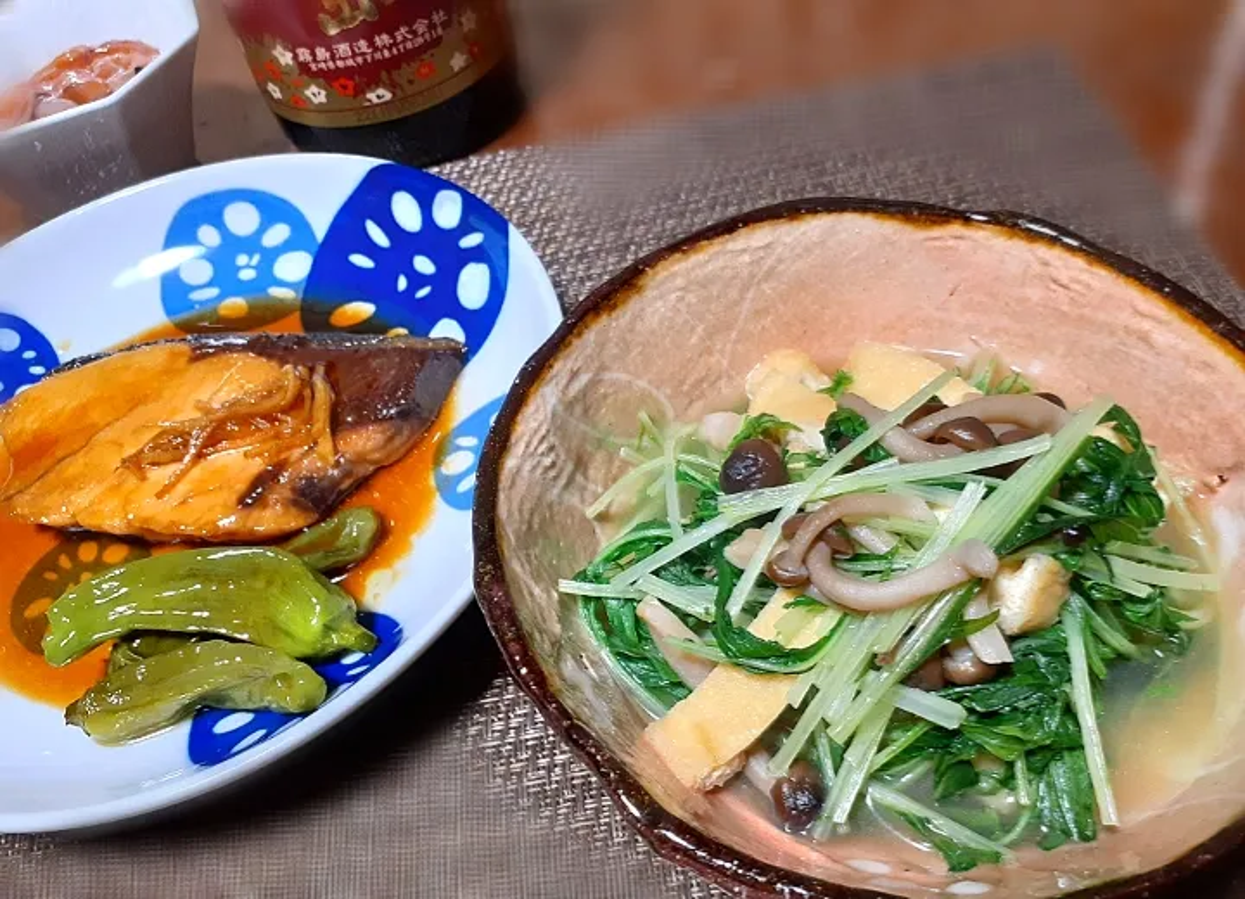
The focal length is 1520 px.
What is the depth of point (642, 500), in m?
0.341
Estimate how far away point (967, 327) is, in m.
0.351
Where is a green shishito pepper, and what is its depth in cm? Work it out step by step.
Position in the image: (210, 605)
Endpoints: (51, 605), (351, 605)
Span in the image = 351 - 51 = 300 px
Actual span ≈ 7.0 cm
Distance = focal length * actual span / span in the image = 1520 * 7.0 / 300 = 35.5 cm
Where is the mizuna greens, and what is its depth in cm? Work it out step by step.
Position in the image: (924, 656)
Endpoints: (561, 588), (1199, 614)
Span in the image = sqrt((1199 - 561)^2 + (614 - 588)^2) = 639 px
Actual span ≈ 12.6 cm
Distance = focal length * actual span / span in the image = 1520 * 12.6 / 639 = 30.0 cm
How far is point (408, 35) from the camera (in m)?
0.440
